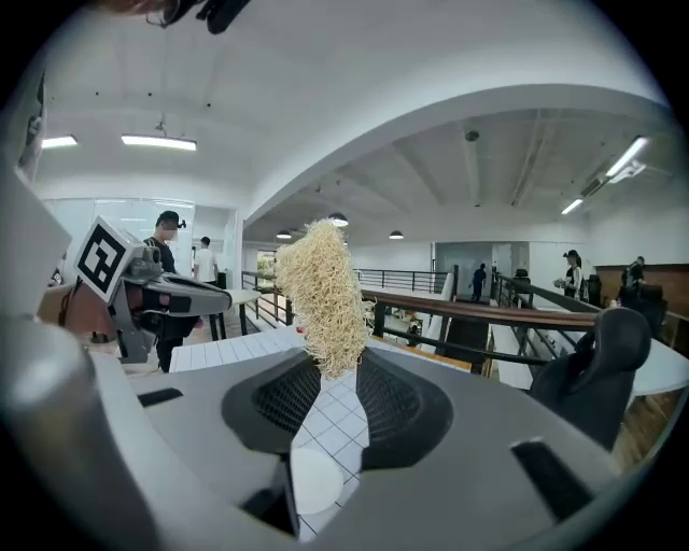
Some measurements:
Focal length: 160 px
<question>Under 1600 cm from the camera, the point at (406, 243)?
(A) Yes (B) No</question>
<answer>(A) Yes</answer>
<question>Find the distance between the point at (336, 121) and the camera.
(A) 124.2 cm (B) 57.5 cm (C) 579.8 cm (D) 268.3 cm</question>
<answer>(A) 124.2 cm</answer>
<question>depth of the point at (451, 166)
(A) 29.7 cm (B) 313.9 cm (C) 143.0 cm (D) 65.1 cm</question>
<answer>(B) 313.9 cm</answer>
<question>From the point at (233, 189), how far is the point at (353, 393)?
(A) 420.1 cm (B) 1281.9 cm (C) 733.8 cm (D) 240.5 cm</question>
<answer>(A) 420.1 cm</answer>
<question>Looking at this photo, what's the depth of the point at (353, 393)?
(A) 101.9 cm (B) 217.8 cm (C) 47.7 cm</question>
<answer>(C) 47.7 cm</answer>
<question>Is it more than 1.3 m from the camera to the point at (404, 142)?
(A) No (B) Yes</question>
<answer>(B) Yes</answer>
